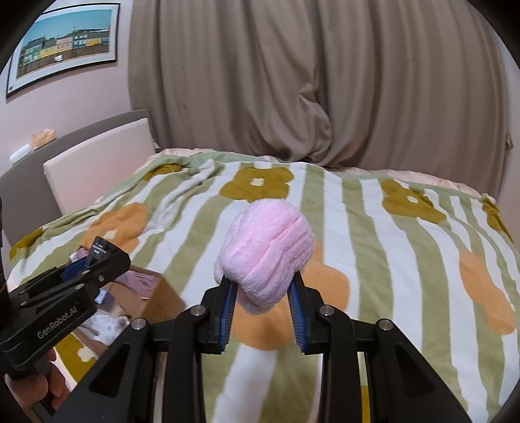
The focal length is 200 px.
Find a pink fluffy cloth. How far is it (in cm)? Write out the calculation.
Pixel: (268, 243)
Opposite edges: (238, 287), (294, 207)
Apparent size = sqrt((294 - 238)^2 + (287 - 207)^2) = 98 px
Real size: about 5.7 cm
Distance = focal length * real size / apparent size = 200 * 5.7 / 98 = 11.6 cm
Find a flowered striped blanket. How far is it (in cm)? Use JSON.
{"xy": [426, 257], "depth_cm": 30.5}
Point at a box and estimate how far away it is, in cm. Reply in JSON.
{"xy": [165, 304], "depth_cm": 27.0}
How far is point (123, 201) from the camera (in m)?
0.589
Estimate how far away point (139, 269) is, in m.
0.285
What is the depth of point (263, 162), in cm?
80.3
